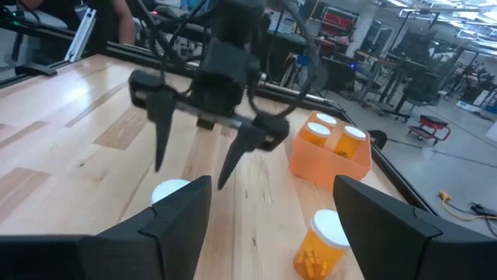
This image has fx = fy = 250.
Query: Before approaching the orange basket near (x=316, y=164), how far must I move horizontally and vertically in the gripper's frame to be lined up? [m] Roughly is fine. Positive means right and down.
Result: [+0.10, +0.13]
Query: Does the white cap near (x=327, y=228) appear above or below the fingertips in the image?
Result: below
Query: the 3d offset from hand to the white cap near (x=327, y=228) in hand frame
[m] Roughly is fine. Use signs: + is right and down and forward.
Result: [+0.07, +0.11, +0.10]
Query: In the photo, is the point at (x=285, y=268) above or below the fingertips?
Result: below
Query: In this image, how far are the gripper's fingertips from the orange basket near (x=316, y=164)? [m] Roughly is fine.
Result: 0.33
